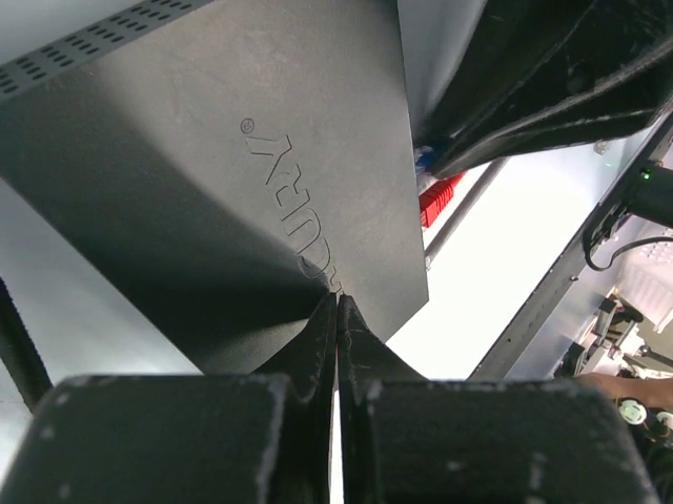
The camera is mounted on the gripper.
Prompt: closer one? the spot at pixel (244, 218) / the spot at pixel (179, 24)
a) the spot at pixel (244, 218) b) the spot at pixel (179, 24)
Response: b

Prompt: The spot at pixel (365, 47) is it farther from camera than the spot at pixel (471, 224)?
a) No b) Yes
Response: a

Prompt: At what distance from the camera does the spot at pixel (63, 197) appear?
a) 33.3 centimeters b) 69.8 centimeters c) 7.6 centimeters d) 15.9 centimeters
Response: c

Prompt: Would you say the spot at pixel (179, 17) lies more than 3 centimeters from where the camera is?
a) Yes b) No
Response: a

Prompt: Please verify whether the lens is less than 7.4 centimeters from the spot at pixel (212, 255).
a) No b) Yes
Response: a

